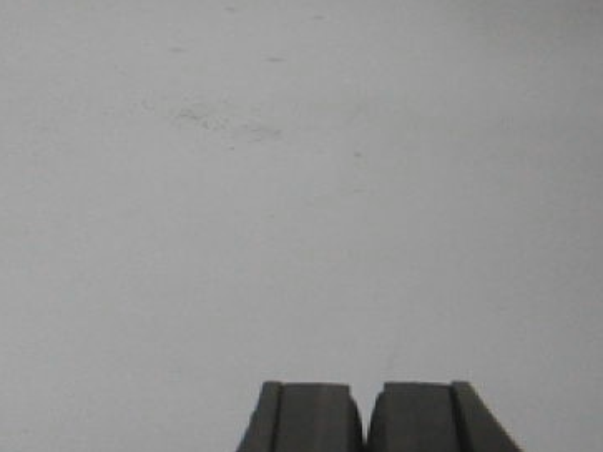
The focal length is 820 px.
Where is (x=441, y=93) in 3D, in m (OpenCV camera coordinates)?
(0.408, -0.388, 2.380)

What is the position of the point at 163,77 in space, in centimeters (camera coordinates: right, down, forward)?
(-41.8, -45.7, 256.4)

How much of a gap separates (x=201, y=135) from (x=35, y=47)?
945 millimetres

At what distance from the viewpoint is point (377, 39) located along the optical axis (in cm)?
279.8

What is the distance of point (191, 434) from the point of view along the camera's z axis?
4.230ft

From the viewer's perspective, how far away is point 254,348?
1452 millimetres

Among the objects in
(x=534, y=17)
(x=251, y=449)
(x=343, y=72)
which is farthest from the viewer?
(x=534, y=17)

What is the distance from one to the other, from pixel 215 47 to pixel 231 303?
1419mm

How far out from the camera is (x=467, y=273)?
161.3 cm

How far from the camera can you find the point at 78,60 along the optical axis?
2700 mm

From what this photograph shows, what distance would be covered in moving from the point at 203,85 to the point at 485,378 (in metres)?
1.448

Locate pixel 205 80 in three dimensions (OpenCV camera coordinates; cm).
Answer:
(-28.9, -44.2, 252.6)

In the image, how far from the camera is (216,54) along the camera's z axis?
2720 mm

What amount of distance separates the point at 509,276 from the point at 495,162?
19.36 inches

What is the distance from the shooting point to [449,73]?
2.516 m

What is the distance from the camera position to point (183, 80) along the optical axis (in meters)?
2.531

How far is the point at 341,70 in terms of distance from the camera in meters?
2.556

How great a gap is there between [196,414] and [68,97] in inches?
55.18

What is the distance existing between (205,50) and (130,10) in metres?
0.537

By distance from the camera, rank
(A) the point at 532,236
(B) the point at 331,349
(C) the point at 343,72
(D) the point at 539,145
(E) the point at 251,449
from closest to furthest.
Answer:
(E) the point at 251,449 < (B) the point at 331,349 < (A) the point at 532,236 < (D) the point at 539,145 < (C) the point at 343,72

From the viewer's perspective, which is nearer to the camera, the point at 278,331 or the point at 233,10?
the point at 278,331

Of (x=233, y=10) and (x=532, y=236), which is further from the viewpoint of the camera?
(x=233, y=10)

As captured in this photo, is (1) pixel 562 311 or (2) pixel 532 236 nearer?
(1) pixel 562 311
